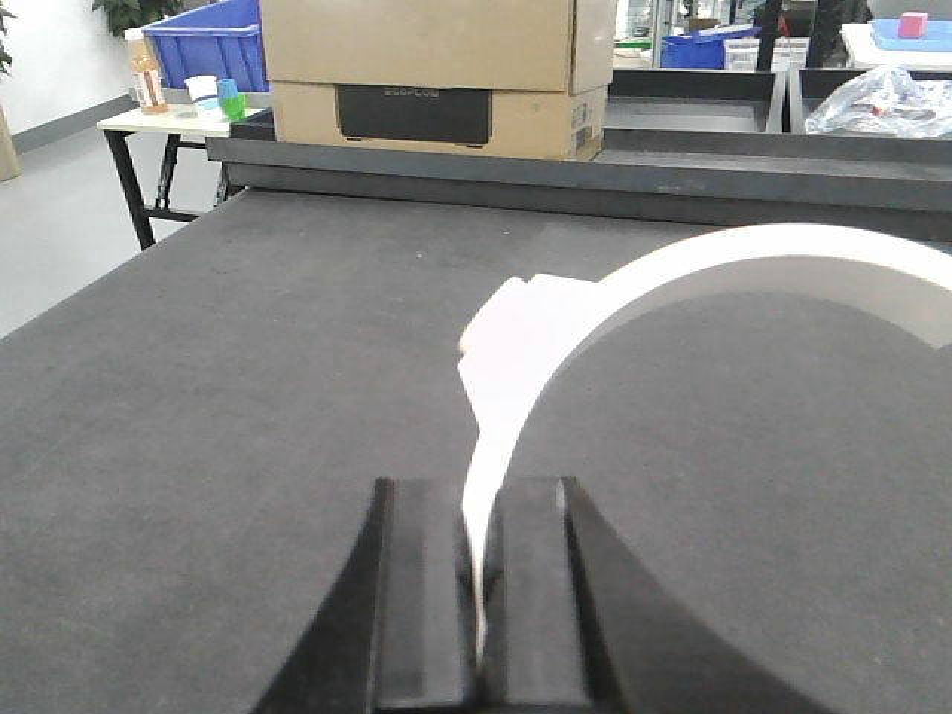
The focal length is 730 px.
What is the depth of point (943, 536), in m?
0.509
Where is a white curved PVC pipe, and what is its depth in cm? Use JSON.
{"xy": [537, 323], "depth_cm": 12.5}
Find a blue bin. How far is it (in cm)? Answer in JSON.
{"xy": [216, 37], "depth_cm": 170.3}
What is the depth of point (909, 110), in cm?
145.2
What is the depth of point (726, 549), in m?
0.507
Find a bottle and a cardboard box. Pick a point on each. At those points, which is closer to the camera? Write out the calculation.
Bottle: at (150, 95), depth ~ 175.3 cm
Cardboard box: at (530, 125), depth ~ 101.7 cm
Comparison: 101.7 < 175.3
Closer: cardboard box
